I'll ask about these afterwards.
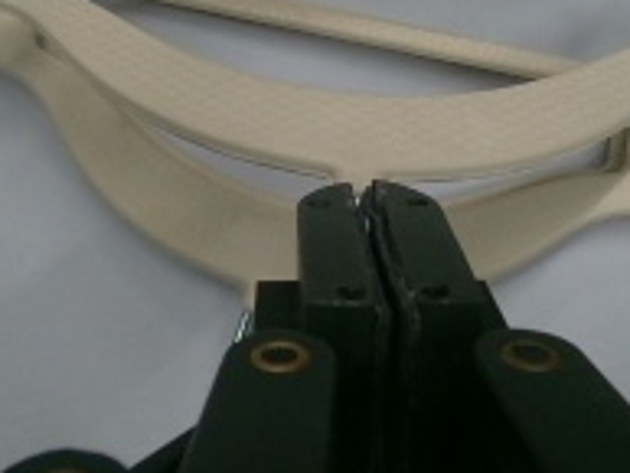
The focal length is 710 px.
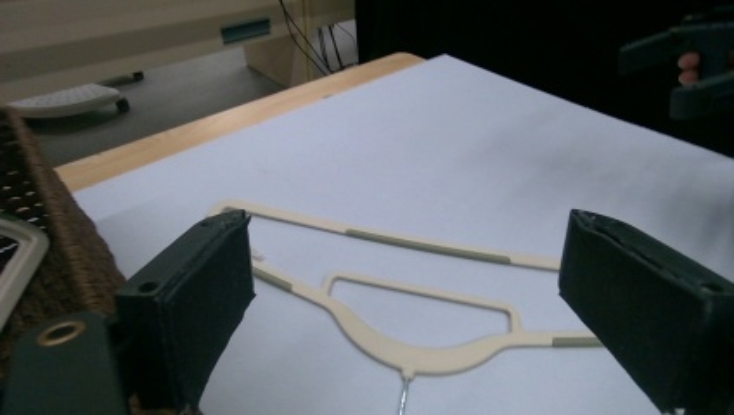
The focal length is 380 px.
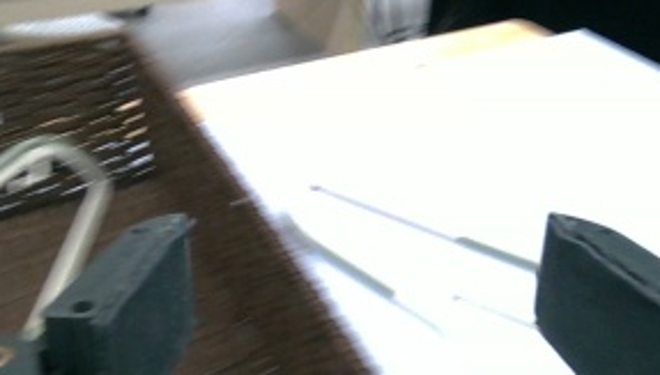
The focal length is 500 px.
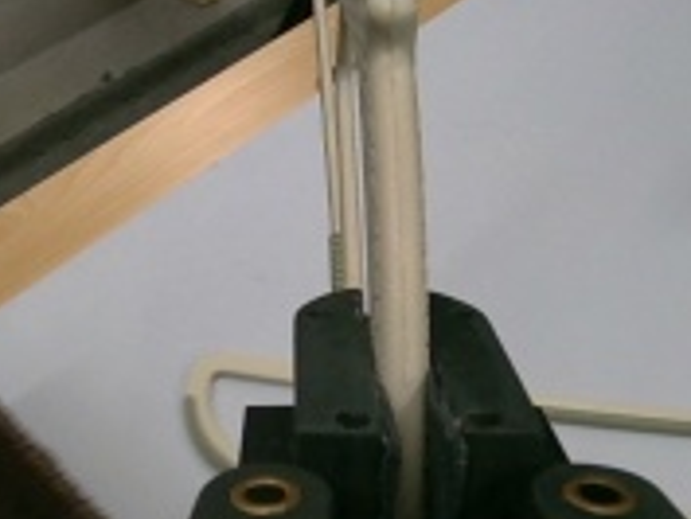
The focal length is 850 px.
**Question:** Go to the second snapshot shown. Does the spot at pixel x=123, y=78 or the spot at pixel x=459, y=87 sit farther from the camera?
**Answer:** spot at pixel x=123, y=78

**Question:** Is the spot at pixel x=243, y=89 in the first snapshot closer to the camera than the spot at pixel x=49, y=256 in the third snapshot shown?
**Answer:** yes

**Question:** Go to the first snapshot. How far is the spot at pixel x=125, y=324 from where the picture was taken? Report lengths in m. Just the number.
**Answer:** 0.156

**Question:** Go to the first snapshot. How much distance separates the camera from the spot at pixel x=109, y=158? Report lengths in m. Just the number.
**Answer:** 0.159

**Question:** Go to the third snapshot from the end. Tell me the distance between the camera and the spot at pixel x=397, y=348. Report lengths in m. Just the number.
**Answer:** 0.265

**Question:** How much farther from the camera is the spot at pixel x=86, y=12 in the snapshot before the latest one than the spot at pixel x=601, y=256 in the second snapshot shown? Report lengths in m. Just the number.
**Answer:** 1.242

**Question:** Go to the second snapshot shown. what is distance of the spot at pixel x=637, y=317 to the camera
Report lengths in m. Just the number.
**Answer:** 0.073

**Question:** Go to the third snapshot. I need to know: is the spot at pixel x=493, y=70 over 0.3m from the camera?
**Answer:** yes

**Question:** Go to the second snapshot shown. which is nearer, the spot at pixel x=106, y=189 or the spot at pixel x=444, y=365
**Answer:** spot at pixel x=444, y=365

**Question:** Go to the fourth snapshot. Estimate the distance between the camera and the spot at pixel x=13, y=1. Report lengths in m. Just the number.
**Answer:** 1.858

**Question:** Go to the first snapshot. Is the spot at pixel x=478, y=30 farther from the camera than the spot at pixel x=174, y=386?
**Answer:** yes

